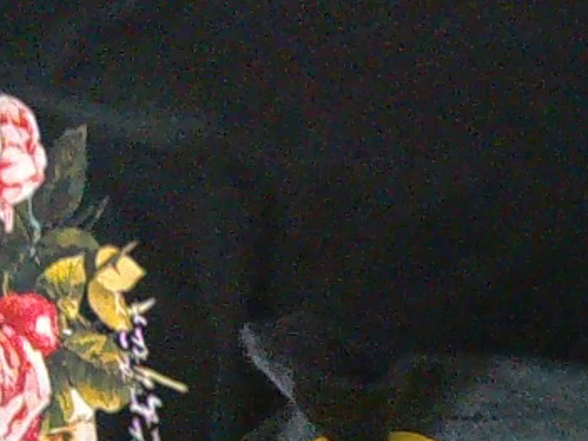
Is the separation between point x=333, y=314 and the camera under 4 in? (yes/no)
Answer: No.
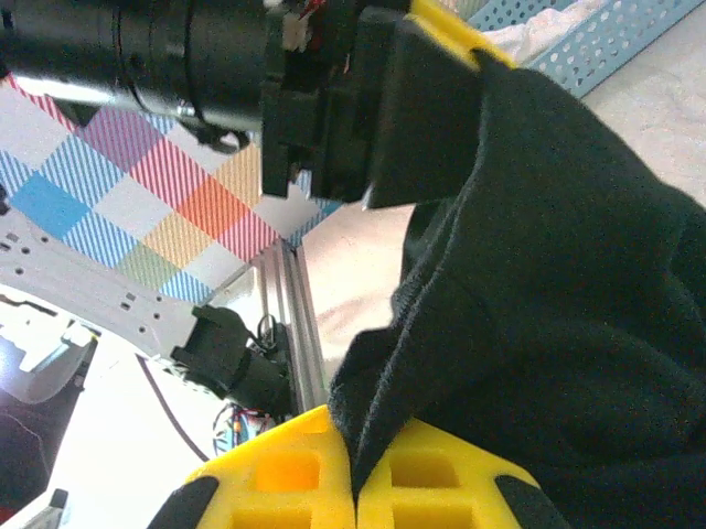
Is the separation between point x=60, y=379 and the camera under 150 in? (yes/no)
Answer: Yes.
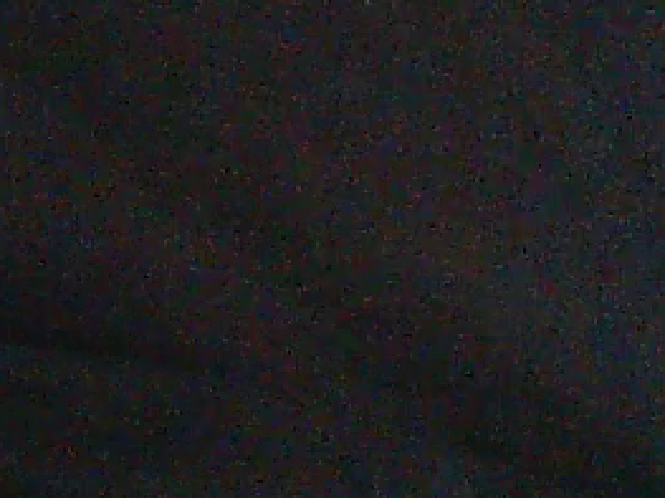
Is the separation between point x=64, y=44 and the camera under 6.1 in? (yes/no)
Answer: Yes.
